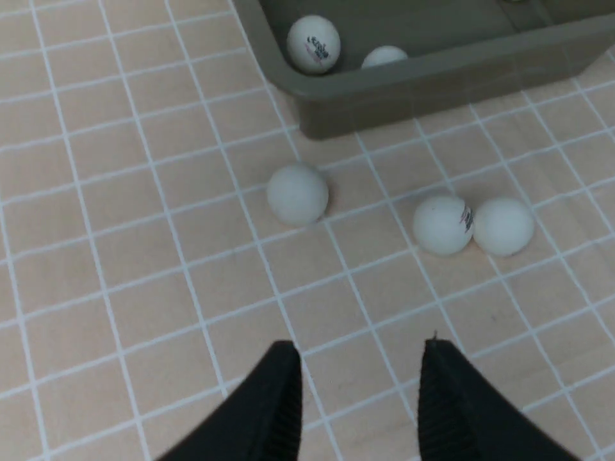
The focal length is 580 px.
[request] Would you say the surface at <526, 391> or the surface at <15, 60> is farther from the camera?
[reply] surface at <15, 60>
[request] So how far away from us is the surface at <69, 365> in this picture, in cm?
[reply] 33.9
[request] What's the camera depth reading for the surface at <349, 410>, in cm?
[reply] 33.4
